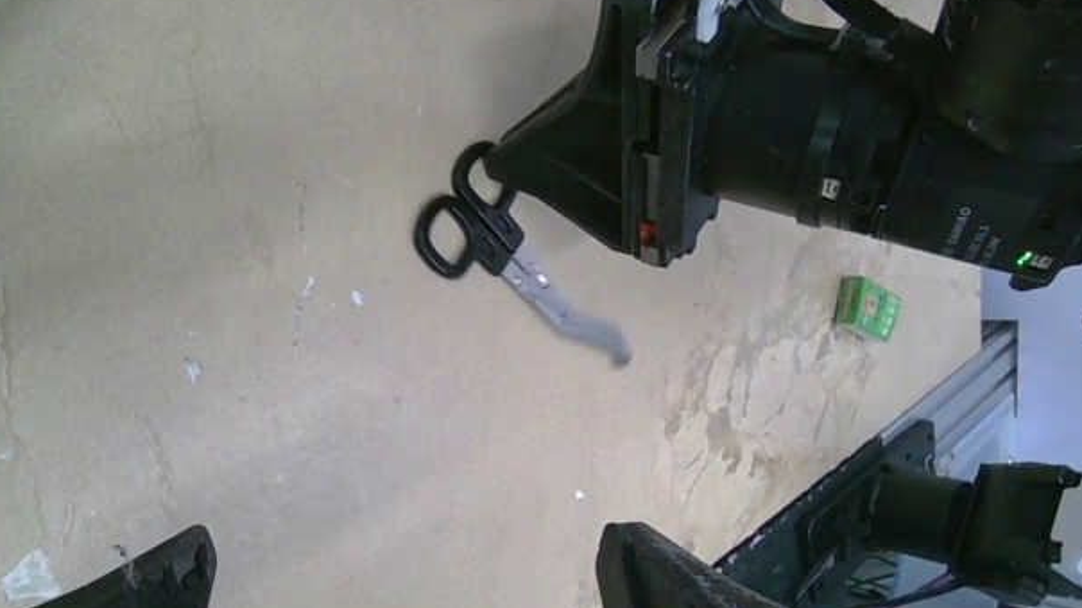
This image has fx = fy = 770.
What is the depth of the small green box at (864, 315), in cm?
54.0
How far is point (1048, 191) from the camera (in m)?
0.196
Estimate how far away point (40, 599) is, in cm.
25.1
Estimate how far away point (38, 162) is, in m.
0.234
